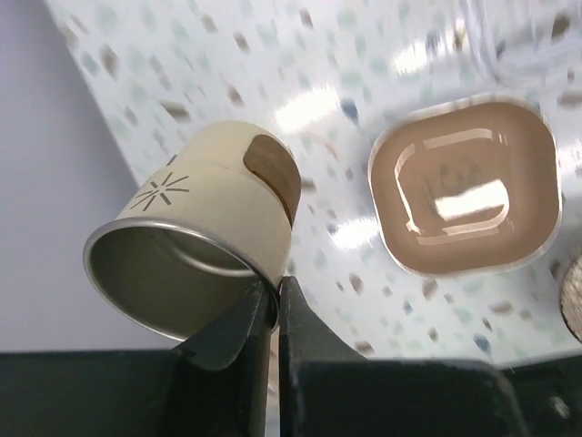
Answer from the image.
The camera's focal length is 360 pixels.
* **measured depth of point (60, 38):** 38.4 cm
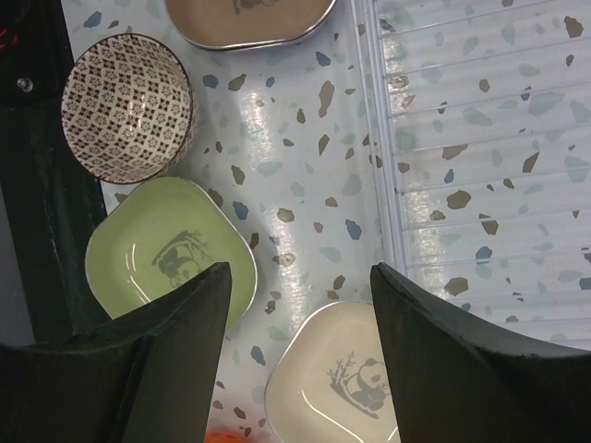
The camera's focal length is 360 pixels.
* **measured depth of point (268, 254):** 32.9 cm
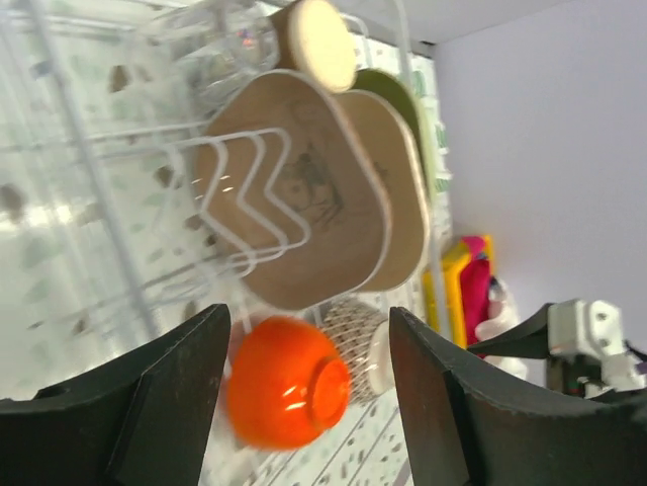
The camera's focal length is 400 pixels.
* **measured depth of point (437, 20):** 65.6 cm
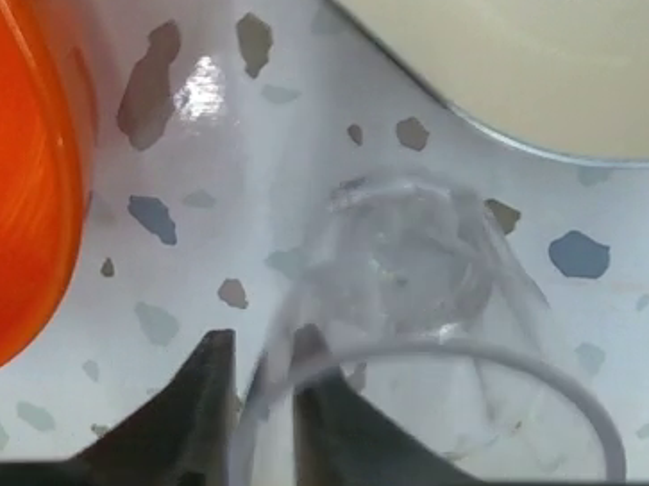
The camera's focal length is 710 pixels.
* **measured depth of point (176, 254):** 18.0 cm
